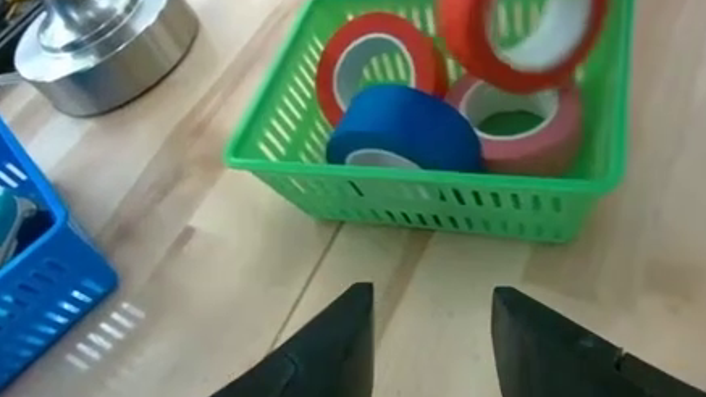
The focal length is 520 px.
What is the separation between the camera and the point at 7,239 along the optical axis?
0.928 feet

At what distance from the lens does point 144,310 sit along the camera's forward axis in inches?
10.16

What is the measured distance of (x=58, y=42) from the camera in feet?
1.199

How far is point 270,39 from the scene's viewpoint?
14.27 inches

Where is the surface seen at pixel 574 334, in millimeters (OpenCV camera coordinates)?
(34, 21, 78)

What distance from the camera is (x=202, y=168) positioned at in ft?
1.004

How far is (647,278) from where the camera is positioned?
0.619 feet

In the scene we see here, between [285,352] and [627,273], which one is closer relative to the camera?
[285,352]

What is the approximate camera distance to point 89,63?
0.353 meters

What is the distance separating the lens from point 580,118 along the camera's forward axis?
21.8 cm

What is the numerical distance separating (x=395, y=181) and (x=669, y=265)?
0.108 m

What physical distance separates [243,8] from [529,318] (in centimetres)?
36.9

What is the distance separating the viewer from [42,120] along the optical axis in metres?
0.391

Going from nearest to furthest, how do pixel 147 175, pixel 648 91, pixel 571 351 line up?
pixel 571 351, pixel 648 91, pixel 147 175

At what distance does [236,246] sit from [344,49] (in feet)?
0.359

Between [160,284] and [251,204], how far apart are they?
0.060 m

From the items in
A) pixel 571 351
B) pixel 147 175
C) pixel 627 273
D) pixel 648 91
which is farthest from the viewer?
pixel 147 175

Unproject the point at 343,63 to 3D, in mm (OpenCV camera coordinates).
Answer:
(-4, -64, 251)

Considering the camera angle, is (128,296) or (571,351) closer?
(571,351)

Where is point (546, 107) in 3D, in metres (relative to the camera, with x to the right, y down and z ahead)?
(0.087, -0.041, 0.229)

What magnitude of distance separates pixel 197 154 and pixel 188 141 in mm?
16

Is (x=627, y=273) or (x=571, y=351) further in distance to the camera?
(x=627, y=273)

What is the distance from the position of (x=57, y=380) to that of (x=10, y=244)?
0.260 feet
